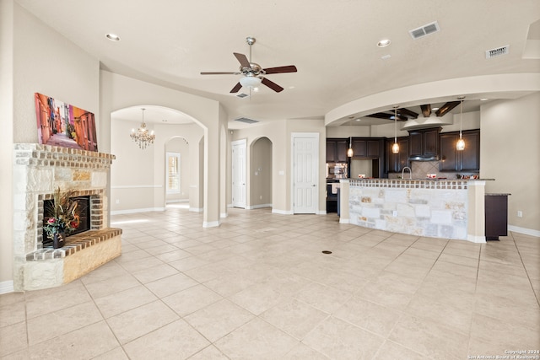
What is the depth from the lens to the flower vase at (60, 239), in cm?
283.6
